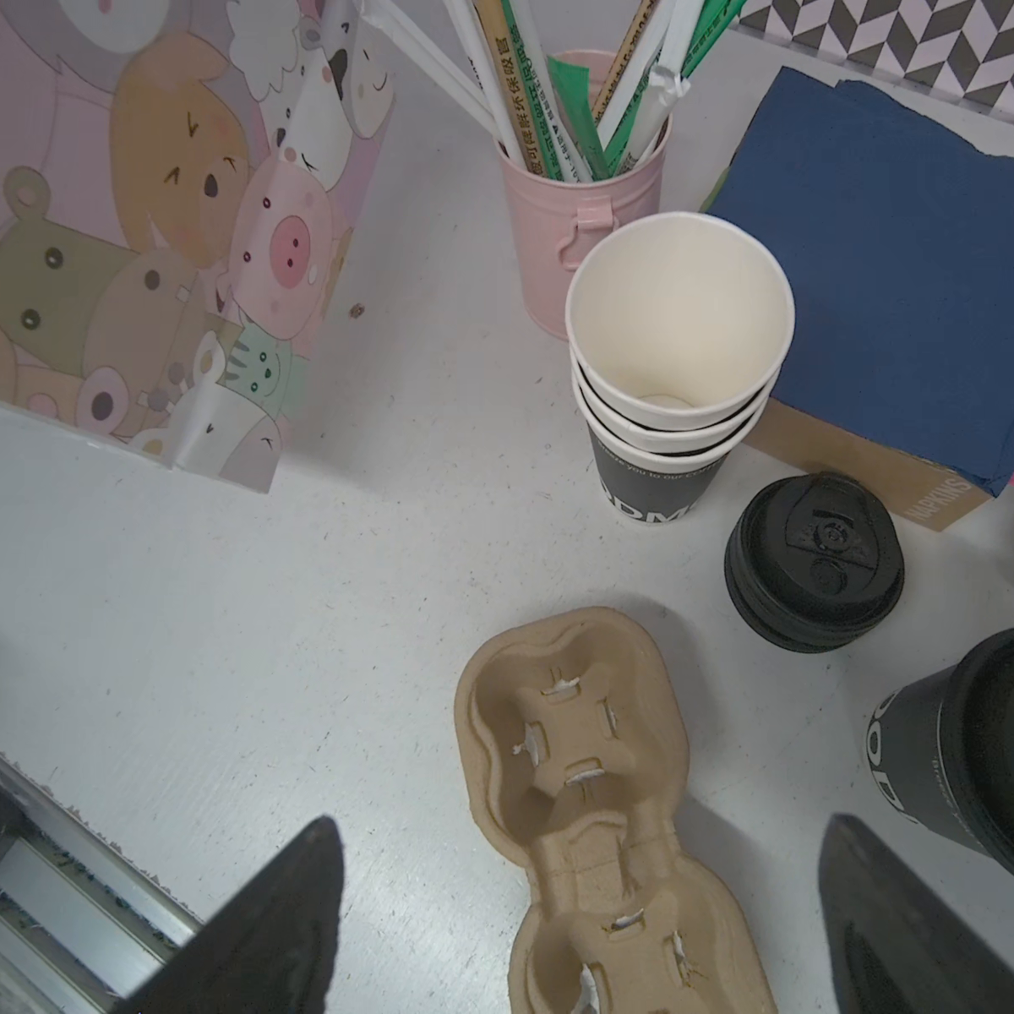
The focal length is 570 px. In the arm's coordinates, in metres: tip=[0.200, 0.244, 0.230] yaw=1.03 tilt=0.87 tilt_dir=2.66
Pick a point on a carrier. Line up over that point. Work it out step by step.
Carrier: at (577, 773)
Where the gripper would land: (575, 807)
Gap right in the picture ≈ 0.001 m
Gap up in the picture ≈ 0.014 m
Picture right, in the arm's axes = (cos(yaw), sin(yaw)) = (cos(1.03), sin(1.03)) = (0.515, 0.857)
Picture up, in the arm's axes = (-sin(yaw), cos(yaw)) = (-0.857, 0.515)
Move = gap right × picture right + gap up × picture up = 0.001 × (0.515, 0.857) + 0.014 × (-0.857, 0.515) = (-0.011, 0.008) m
New position = tip + move = (0.200, 0.244) + (-0.011, 0.008) = (0.189, 0.252) m
Distance to move = √((-0.011)² + 0.008²) = 0.014 m
Already lined up (within 0.02 m)? 0.014 < 0.02, so yes
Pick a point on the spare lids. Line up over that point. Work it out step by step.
Spare lids: at (811, 564)
Where the gripper would land: (575, 807)
Gap right in the picture ≈ 0.121 m
Gap up in the picture ≈ 0.106 m
Picture right, in the arm's axes = (cos(yaw), sin(yaw)) = (cos(1.03), sin(1.03)) = (0.515, 0.857)
Picture up, in the arm's axes = (-sin(yaw), cos(yaw)) = (-0.857, 0.515)
Move = gap right × picture right + gap up × picture up = 0.121 × (0.515, 0.857) + 0.106 × (-0.857, 0.515) = (-0.029, 0.158) m
New position = tip + move = (0.200, 0.244) + (-0.029, 0.158) = (0.171, 0.402) m
Distance to move = √((-0.029)² + 0.158²) = 0.161 m
Already lined up (within 0.02 m)? 0.161 ≥ 0.02, so no
